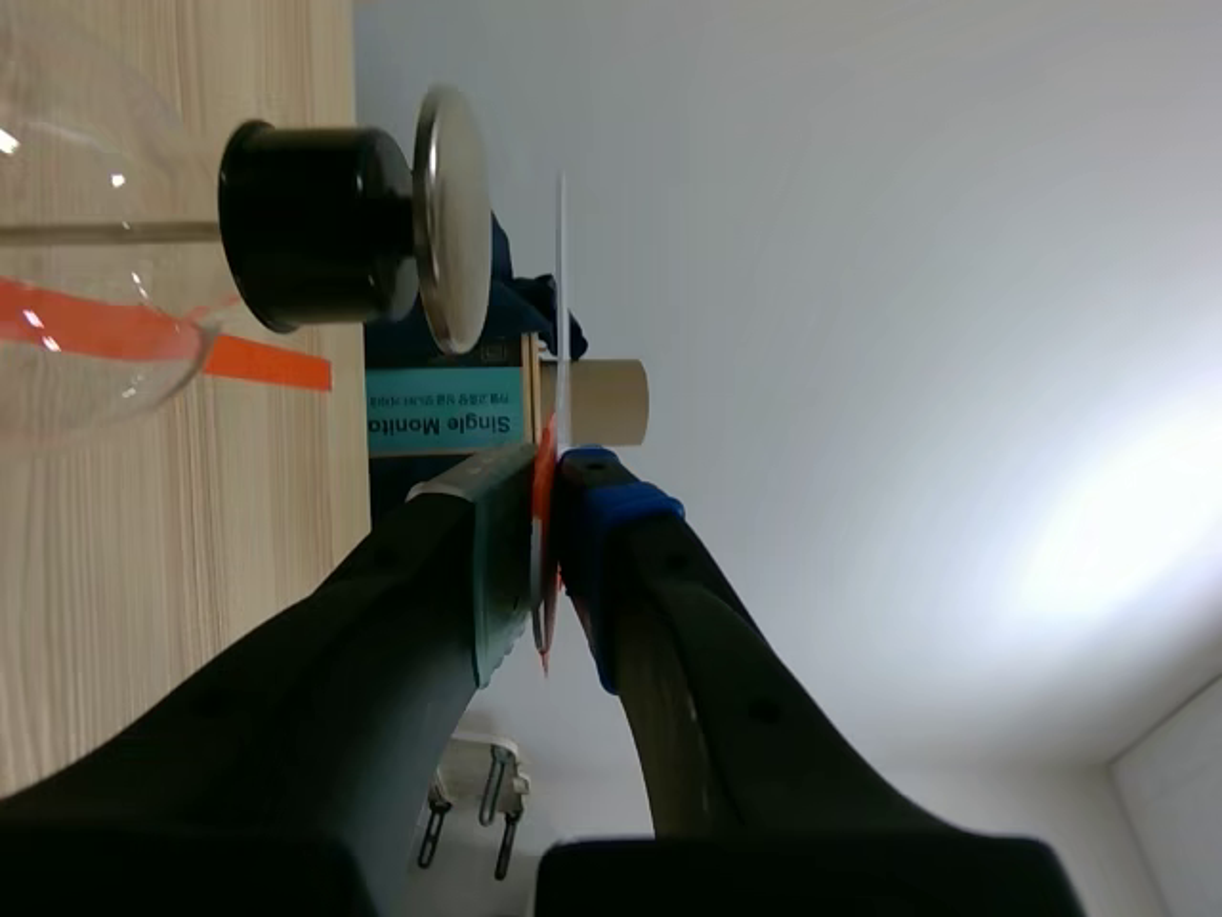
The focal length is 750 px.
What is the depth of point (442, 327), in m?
0.133
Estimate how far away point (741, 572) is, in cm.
157.1
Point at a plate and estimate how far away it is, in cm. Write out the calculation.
Position in the image: (453, 218)
Opposite edges: (452, 88), (452, 354)
Apparent span = 354 − 88 = 266 px
Real span ≈ 4.7 cm
Depth = focal length × real span / apparent span = 750 × 4.7 / 266 = 13.3 cm
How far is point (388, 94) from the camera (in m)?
0.888
